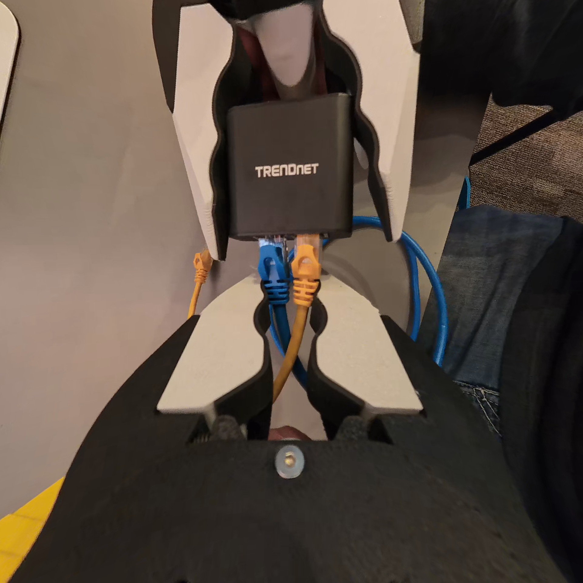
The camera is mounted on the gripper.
(1) How far is the point at (396, 289) beyond the point at (357, 400) as seen from the camera, in inches? Reply in plain English.
Solution: by 7.3 inches
(2) Need depth of the point at (236, 493) from the camera. Report lengths in inches. Reply in plain English.
Solution: Roughly 1.8 inches from the viewpoint.
(3) Camera distance of the point at (212, 160), in inches? Reply in plain English.
Solution: About 4.0 inches from the camera.
(4) i need the depth for the point at (430, 235)
Report lengths in inches. Reply in plain English.
Solution: Around 9.7 inches.
(5) If you stretched a string from the point at (430, 235) straight to the point at (212, 160), how long would it be, in inches? Reply in plain English.
Solution: 8.9 inches or so.
